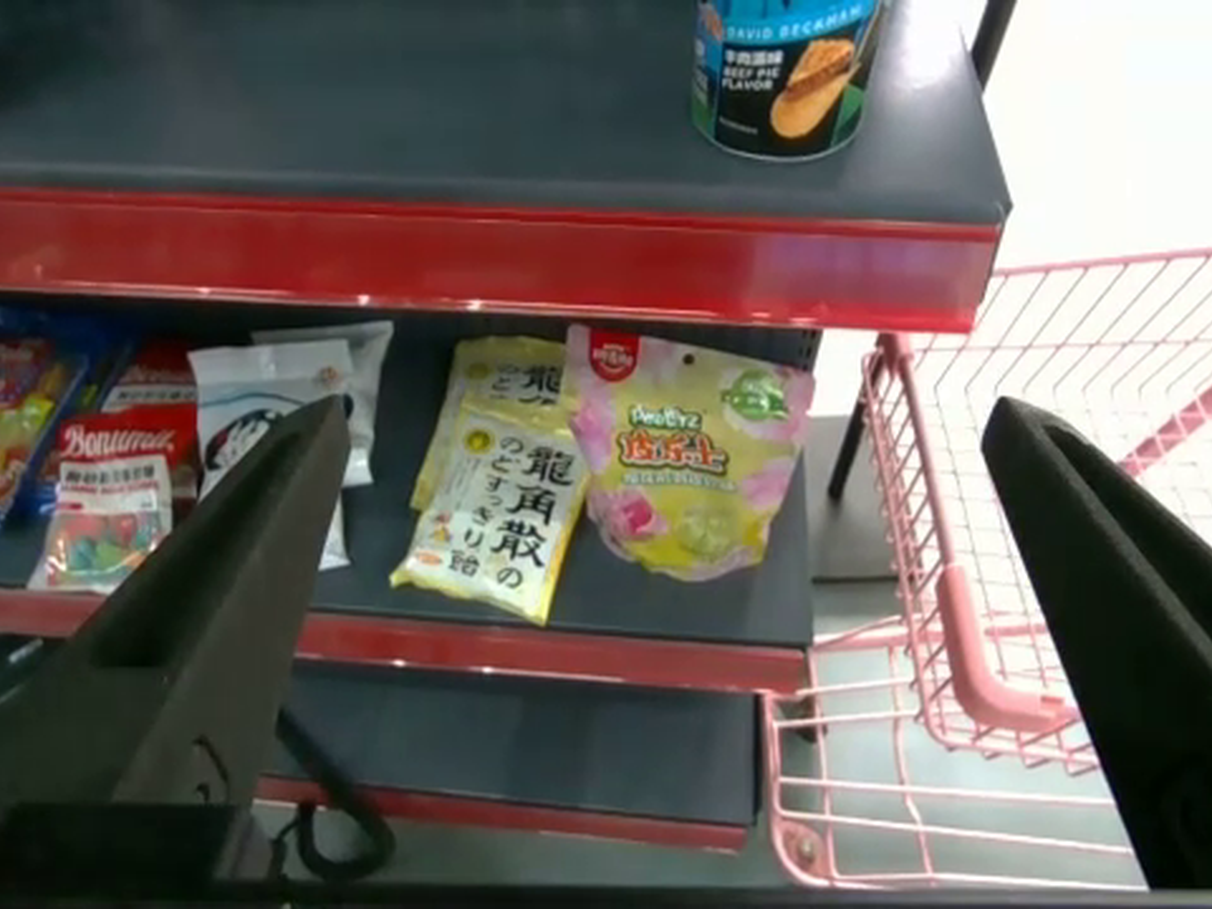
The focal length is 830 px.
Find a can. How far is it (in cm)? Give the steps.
Location: (784, 49)
Endpoints: (693, 80), (867, 80)
Size in pixels = 867 - 693 = 174 px
True size ≈ 6.0 cm
Distance = focal length * true size / size in pixels = 830 * 6.0 / 174 = 28.6 cm
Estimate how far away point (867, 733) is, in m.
1.054
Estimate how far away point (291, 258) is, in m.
0.316
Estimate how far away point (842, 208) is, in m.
0.289
